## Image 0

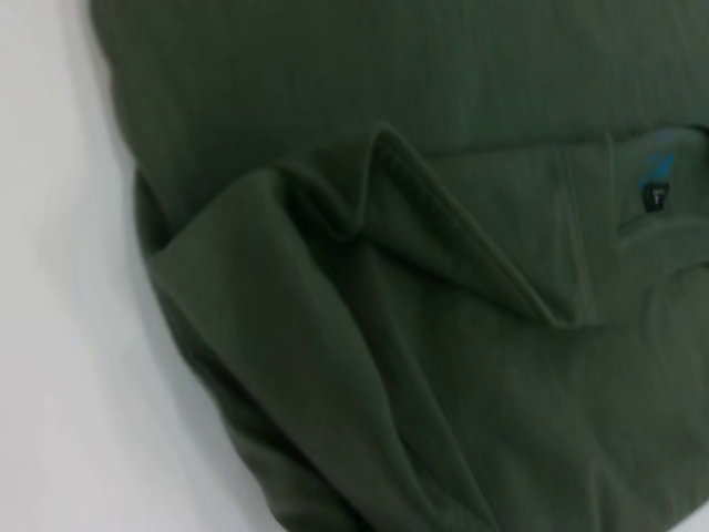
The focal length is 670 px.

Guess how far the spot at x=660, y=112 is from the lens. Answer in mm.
About 385 mm
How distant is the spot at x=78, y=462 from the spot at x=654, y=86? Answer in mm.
About 354 mm
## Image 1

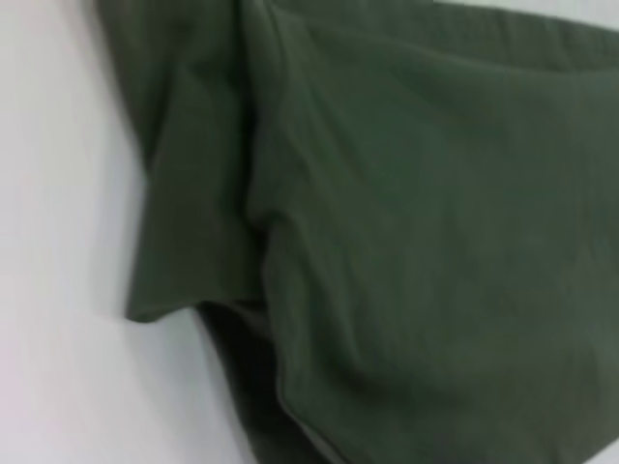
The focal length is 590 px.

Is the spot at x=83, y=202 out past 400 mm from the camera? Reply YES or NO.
NO
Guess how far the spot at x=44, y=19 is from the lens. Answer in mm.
About 226 mm
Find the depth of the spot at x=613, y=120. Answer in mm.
About 441 mm
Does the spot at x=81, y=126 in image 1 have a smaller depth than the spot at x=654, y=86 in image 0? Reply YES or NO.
YES
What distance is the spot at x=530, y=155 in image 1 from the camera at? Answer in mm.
About 383 mm
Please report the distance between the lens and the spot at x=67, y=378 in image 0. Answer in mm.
About 198 mm
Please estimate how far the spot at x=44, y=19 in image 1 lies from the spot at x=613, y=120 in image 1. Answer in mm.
About 393 mm
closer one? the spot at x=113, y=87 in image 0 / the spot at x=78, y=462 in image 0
The spot at x=78, y=462 in image 0
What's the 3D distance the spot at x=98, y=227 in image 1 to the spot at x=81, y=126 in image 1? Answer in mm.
About 40 mm
